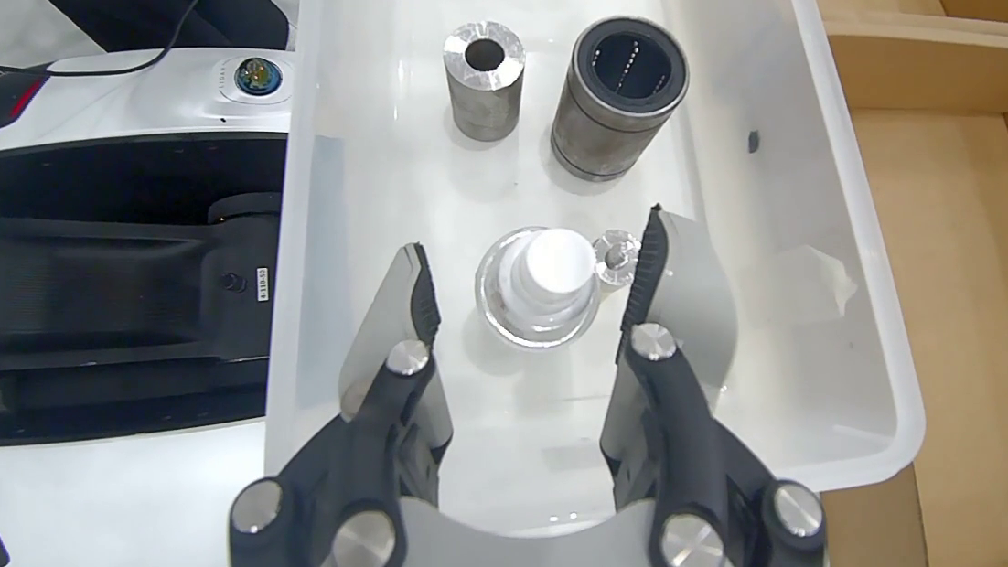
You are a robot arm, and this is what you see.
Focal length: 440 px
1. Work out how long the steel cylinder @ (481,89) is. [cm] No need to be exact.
6 cm
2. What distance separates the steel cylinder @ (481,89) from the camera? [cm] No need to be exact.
20 cm
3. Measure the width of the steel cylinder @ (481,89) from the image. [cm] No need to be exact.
3 cm
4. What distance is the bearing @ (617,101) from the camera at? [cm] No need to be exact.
18 cm
